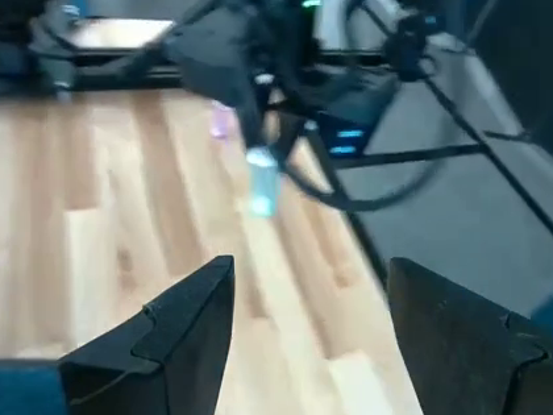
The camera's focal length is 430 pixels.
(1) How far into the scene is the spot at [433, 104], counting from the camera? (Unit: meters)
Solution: Maybe 2.280 m.
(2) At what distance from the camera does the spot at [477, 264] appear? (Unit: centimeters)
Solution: It's about 162.1 cm away.
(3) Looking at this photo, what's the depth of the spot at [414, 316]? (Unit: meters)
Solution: Maybe 0.091 m.
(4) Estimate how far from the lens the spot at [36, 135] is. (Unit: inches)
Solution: Somewhere near 20.3 in.
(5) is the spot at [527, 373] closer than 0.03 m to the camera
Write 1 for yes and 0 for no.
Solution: 0
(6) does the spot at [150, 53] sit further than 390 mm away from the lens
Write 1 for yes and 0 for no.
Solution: 1
